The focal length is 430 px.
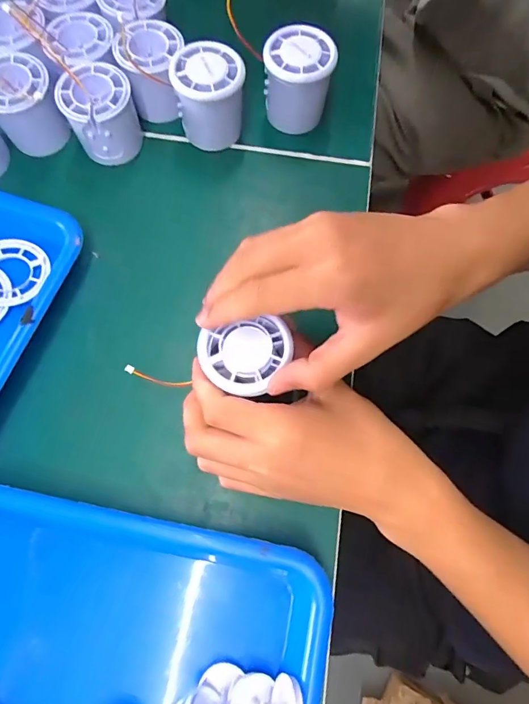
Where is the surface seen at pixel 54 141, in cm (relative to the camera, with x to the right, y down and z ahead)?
(-17.7, -17.8, 36.5)

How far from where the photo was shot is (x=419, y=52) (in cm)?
64.9

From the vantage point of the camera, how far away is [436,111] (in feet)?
2.09

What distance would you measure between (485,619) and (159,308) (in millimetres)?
312

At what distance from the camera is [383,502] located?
25.2 cm

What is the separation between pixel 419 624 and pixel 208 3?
2.389ft

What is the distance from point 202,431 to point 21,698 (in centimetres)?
19.2

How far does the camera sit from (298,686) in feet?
0.81

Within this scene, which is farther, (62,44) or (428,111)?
(428,111)

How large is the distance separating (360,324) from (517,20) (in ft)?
1.58

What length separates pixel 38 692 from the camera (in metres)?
0.26

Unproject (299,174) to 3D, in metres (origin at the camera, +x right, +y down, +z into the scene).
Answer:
(0.030, -0.154, 0.377)

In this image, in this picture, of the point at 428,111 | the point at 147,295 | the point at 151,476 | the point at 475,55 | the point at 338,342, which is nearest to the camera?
the point at 338,342

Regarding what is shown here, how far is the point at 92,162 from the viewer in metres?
0.37

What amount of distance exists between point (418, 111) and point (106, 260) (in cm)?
54.0

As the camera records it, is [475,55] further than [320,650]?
Yes

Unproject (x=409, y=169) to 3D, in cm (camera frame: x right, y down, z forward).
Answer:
(22.2, -27.9, 66.2)

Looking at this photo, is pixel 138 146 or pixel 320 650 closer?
pixel 320 650

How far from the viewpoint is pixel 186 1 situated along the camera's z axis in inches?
19.91

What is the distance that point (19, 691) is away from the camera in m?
0.26

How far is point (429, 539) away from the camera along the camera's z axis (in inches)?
10.07

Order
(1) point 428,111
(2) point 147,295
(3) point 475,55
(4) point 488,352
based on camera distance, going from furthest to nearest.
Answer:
(1) point 428,111, (3) point 475,55, (4) point 488,352, (2) point 147,295

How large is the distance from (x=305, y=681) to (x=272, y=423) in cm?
14.8
